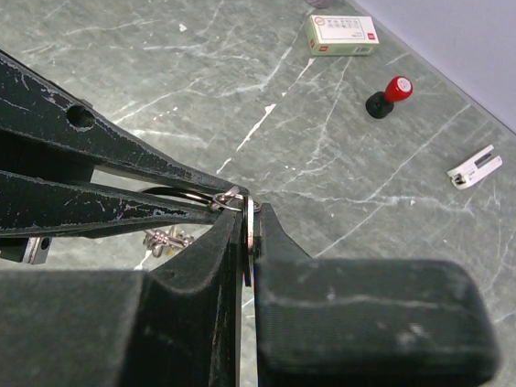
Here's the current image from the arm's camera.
width of the white clip? 1.5 inches.
Okay, the white box versus the flat silvery key: which one's closer to the camera? The flat silvery key.
If you stretched a string from the white clip at (475, 167) straight to the white box at (342, 35), how long would it be? 11.9 inches.
Can you estimate how far the red-topped black knob at (388, 97) is from the flat silvery key at (249, 230)? 19.3 inches.
